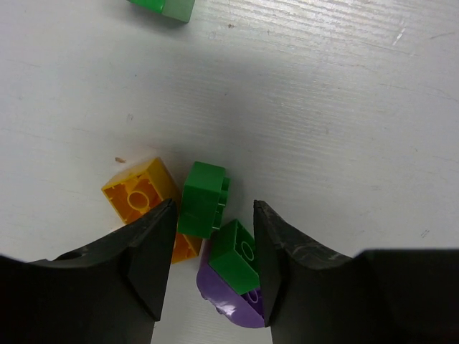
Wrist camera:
sideways offset the purple lego at [242, 309] vs gripper The lateral offset of the purple lego at [242, 309] from the gripper fingertips is 17 millimetres right.
Fingertips to the green lego at [204, 197], what's the distance? The green lego at [204, 197] sits 8 millimetres from the gripper's fingertips.
